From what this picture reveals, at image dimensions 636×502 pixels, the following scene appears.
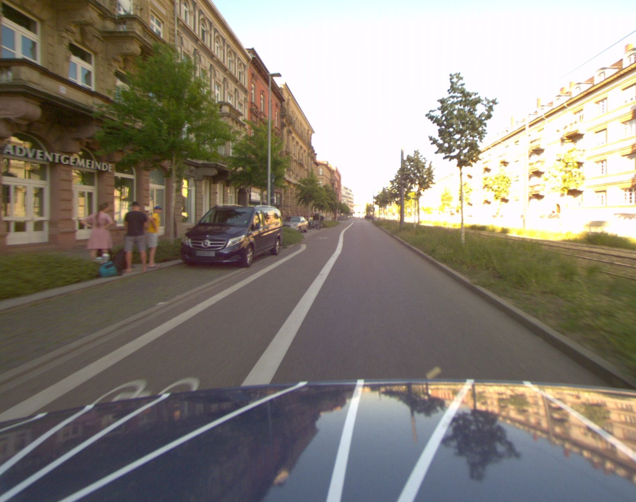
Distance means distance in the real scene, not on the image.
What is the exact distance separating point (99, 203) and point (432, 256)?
13968 mm

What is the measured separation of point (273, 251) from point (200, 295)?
18.6 feet

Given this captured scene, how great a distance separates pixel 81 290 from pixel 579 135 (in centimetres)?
4463

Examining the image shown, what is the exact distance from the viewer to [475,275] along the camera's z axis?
7695mm

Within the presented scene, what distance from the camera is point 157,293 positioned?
7564 millimetres

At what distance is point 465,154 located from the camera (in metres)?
9.84

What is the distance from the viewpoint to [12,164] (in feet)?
40.4

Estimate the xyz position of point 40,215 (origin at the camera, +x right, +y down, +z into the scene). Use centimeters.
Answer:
(-988, -136, 1315)

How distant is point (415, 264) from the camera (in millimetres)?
10138

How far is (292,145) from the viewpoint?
49.7 meters

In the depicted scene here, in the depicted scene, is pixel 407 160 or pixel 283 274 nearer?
pixel 283 274

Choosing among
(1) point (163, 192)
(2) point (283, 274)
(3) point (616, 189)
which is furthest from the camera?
(3) point (616, 189)

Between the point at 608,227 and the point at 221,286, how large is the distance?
20.3 meters

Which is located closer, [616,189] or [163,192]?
[163,192]

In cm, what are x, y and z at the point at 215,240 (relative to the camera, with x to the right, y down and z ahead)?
(-274, -33, 945)

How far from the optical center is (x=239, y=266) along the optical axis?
9.67 metres

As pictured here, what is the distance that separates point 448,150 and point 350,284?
18.2 ft

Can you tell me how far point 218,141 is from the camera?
1141cm

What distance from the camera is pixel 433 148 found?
10.4 m

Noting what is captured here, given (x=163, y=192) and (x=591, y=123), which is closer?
(x=163, y=192)

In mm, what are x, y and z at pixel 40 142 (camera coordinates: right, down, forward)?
(-9477, -3824, 12339)

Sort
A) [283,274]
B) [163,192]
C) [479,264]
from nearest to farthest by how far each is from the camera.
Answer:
[479,264], [283,274], [163,192]

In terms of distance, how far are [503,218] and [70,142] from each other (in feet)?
105
